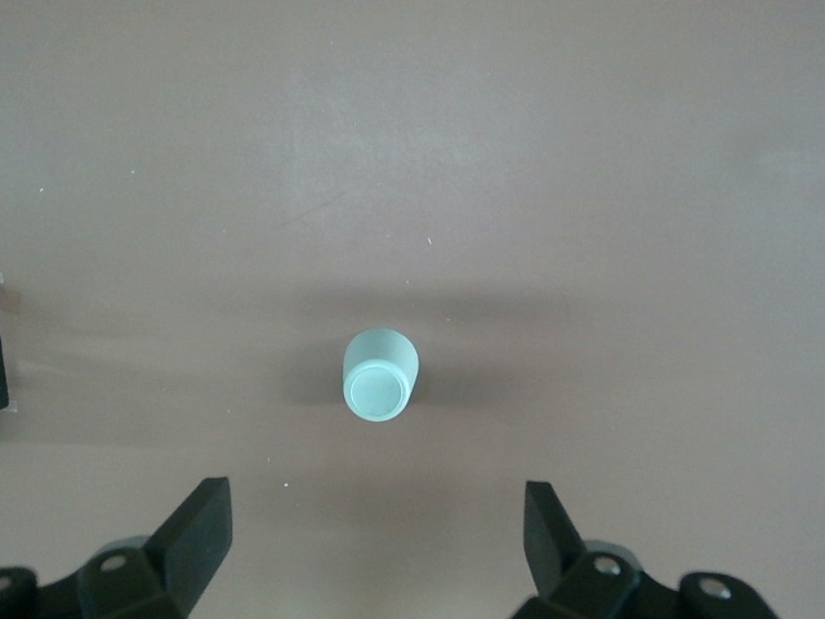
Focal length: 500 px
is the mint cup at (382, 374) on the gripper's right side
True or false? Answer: False.
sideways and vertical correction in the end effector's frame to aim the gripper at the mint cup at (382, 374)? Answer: The gripper should go 1.5 centimeters left and 2.3 centimeters down.
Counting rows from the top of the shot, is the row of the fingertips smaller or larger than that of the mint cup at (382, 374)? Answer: The row number is larger for the fingertips.
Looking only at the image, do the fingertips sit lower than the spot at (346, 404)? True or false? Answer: True.
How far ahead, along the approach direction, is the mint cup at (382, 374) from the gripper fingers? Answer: Looks like 25.8 centimeters.
